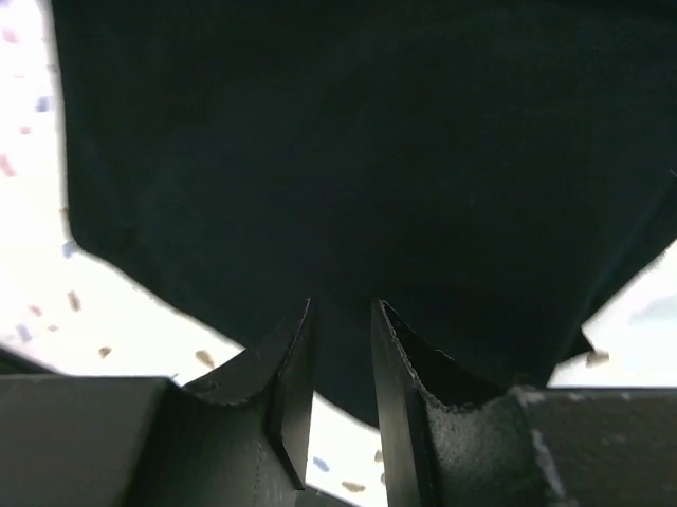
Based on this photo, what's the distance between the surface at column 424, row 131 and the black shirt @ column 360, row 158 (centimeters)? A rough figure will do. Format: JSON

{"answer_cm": 3}

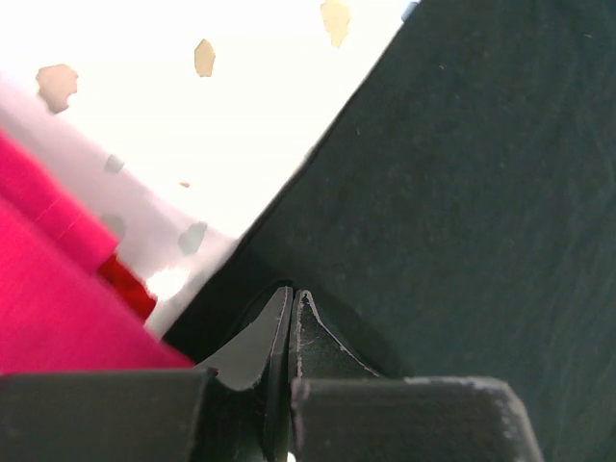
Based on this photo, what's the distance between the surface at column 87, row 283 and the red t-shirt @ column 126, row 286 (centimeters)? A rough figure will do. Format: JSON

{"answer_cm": 4}

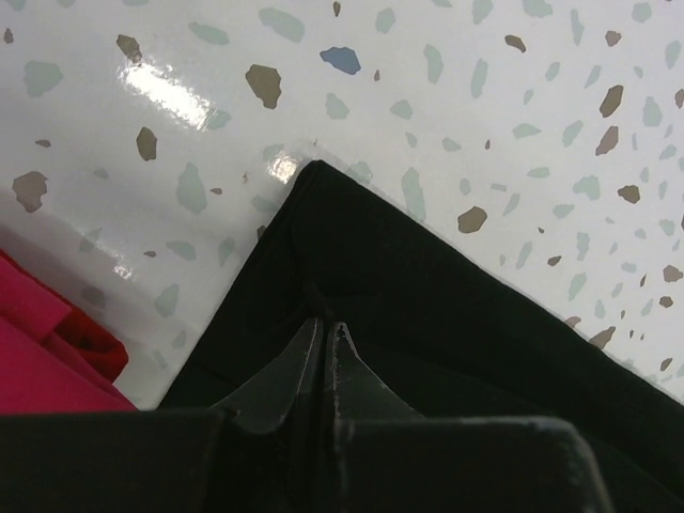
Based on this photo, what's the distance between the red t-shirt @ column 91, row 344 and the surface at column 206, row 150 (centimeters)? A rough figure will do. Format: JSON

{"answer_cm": 10}

